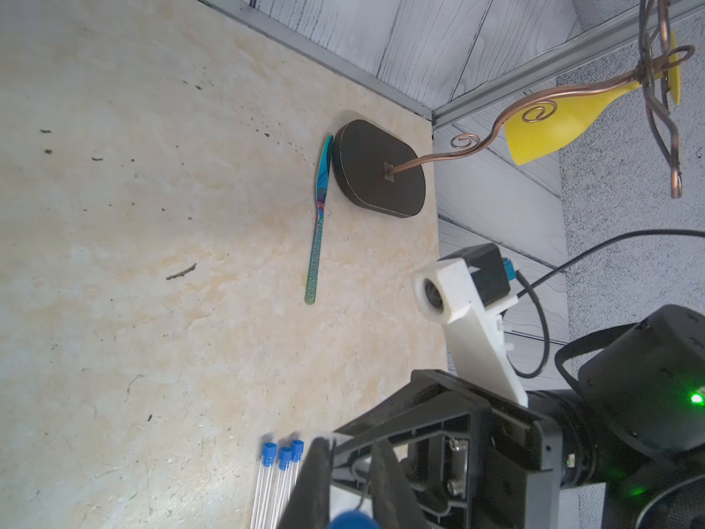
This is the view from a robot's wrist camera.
From where the picture was taken, pixel (530, 436) is about 13 cm away.
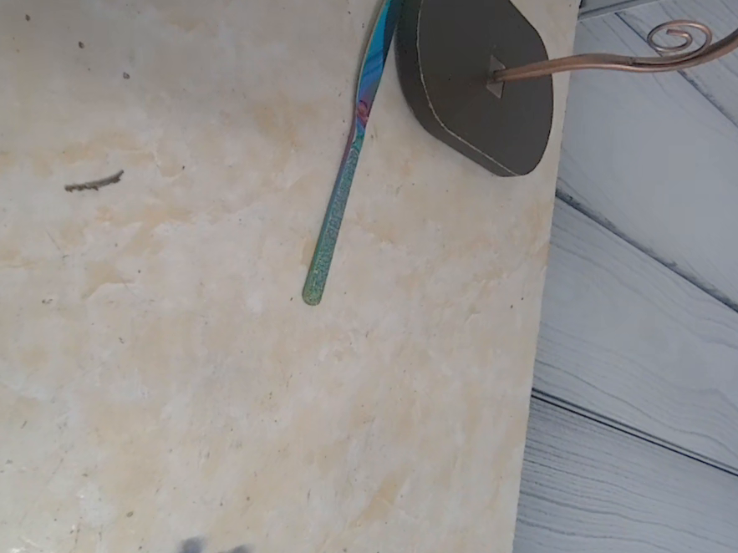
From where the picture was taken, pixel (134, 415) is about 27 cm away.
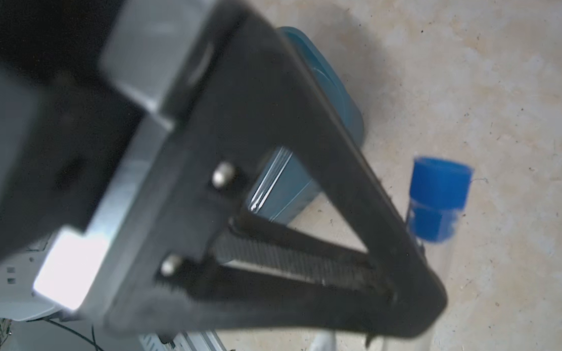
From where the picture was taken, pixel (434, 309) is about 8 cm away.
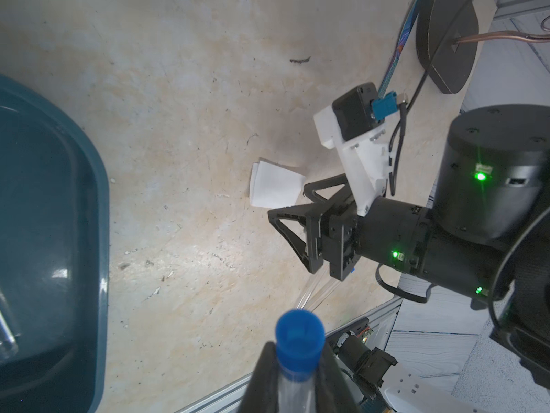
From where the picture was taken, pixel (484, 44) is about 55 cm away.
